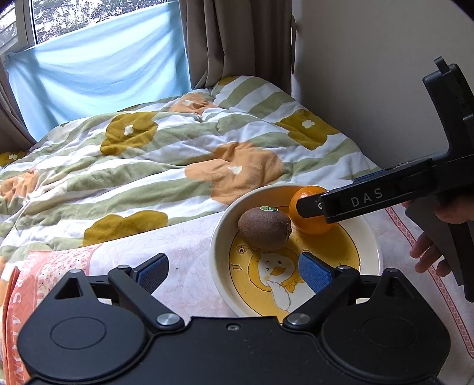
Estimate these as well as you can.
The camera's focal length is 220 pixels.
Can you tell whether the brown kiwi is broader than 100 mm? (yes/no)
no
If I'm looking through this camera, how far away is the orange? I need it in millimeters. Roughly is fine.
about 240 mm
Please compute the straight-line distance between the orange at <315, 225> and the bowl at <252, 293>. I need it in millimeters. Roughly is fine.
about 103 mm
